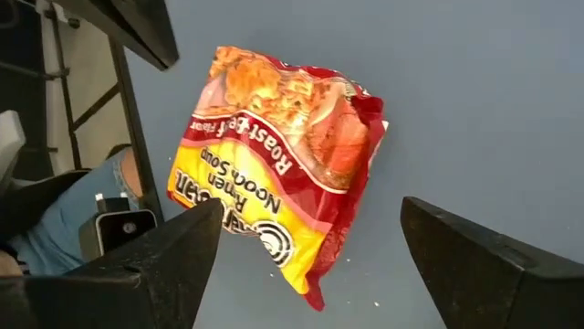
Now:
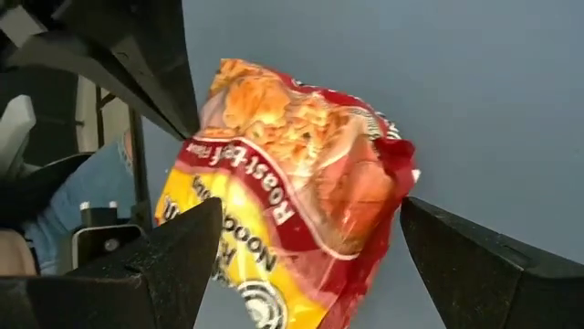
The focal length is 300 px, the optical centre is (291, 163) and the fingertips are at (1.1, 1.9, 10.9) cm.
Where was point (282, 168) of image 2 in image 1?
[280, 130]
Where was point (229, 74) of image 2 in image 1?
[225, 60]
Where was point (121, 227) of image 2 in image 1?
[135, 212]
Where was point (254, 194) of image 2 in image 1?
[258, 154]
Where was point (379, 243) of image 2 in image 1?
[361, 179]
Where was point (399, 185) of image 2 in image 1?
[372, 131]
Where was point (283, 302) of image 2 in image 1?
[289, 234]
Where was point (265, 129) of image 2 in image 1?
[263, 101]
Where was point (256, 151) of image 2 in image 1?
[257, 119]
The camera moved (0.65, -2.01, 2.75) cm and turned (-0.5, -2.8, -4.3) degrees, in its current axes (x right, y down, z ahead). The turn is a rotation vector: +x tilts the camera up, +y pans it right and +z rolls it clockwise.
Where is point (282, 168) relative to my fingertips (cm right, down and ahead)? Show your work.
In image 1: (280, 130)
Lens distortion: small
Without the rotation = (280, 130) rotated by (0.5, 2.8, 4.3) degrees = (297, 127)
Disparity in y = 127 - 168 = -41 px
Pixels from centre = 127 - 163 = -36 px
Depth = (focal length * move down - pixels from centre * move ahead) / disparity = (300 * (-2.01) - (-36) * 2.75) / (-41) = (-603 - (-99)) / (-41) = -504 / (-41) = 12.3 cm
Right of the camera = (x - centre x) * depth / focal length = (282 - 291) * 12.3 / 300 = -0.4 cm
Down from the camera = (y - centre y) * depth / focal length = (168 - 163) * 12.3 / 300 = 0.2 cm
Offset = (right, down, depth) - fingertips = (-0.4, 0.2, 12.3) - (1.1, 1.9, 10.9) = (-1.5, -1.7, 1.4) cm
If I closed now, would that point be between the fingertips? no
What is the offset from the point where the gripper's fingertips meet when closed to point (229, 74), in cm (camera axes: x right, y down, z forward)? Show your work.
In image 1: (225, 60)
Lens distortion: small
Without the rotation = (225, 60) rotated by (0.5, 2.8, 4.3) degrees = (248, 54)
Disparity in y = 54 - 74 = -20 px
Pixels from centre = 54 - 163 = -109 px
Depth = (focal length * move down - pixels from centre * move ahead) / disparity = (300 * (-2.01) - (-109) * 2.75) / (-20) = (-603 - (-299.75)) / (-20) = -303.25 / (-20) = 15.2 cm
Right of the camera = (x - centre x) * depth / focal length = (229 - 291) * 15.2 / 300 = -3.1 cm
Down from the camera = (y - centre y) * depth / focal length = (74 - 163) * 15.2 / 300 = -4.5 cm
Offset = (right, down, depth) - fingertips = (-3.1, -4.5, 15.2) - (1.1, 1.9, 10.9) = (-4.2, -6.4, 4.3) cm
If I closed now, would that point be between the fingertips? no
